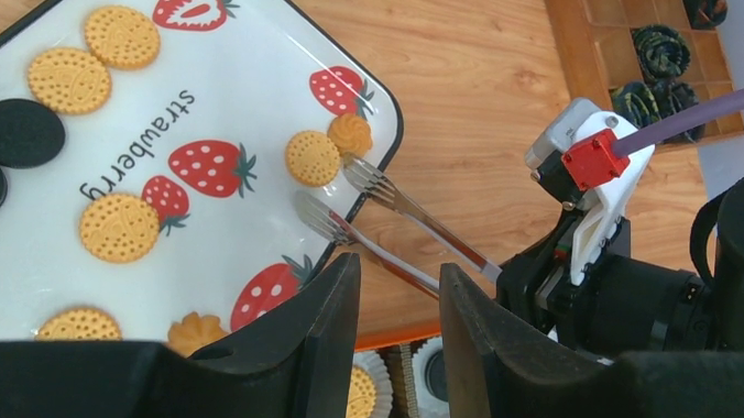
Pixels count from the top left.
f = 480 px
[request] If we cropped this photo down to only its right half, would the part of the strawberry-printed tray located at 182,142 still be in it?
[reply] no
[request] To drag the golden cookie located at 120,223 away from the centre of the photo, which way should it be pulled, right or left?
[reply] left
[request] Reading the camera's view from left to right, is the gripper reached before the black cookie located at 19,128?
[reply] no
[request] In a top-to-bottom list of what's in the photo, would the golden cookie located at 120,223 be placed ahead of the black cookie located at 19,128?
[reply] no
